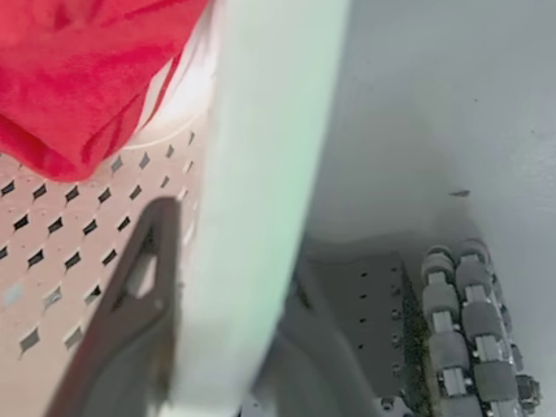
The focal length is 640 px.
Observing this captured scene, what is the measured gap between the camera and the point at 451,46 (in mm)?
399

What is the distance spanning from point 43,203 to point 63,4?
0.217 feet

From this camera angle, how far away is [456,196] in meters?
0.45

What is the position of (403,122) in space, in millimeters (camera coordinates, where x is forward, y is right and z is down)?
(428, 80, -56)

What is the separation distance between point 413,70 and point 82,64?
0.26 m

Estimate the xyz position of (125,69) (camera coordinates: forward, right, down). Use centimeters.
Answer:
(19.9, -4.9, -4.4)

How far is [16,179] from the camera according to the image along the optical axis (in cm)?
21.2

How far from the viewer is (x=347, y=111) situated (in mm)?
431

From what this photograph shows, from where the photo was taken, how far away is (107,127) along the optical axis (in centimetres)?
21.2

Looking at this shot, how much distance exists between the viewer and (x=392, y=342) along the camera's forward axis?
39.4 cm

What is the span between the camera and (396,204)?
1.505 ft

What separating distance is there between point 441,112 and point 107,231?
0.28 meters

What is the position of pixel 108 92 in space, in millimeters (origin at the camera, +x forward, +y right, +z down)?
(202, -55, -38)

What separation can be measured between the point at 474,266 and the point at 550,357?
0.14m

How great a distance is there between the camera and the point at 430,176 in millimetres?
445

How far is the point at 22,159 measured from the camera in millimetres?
207
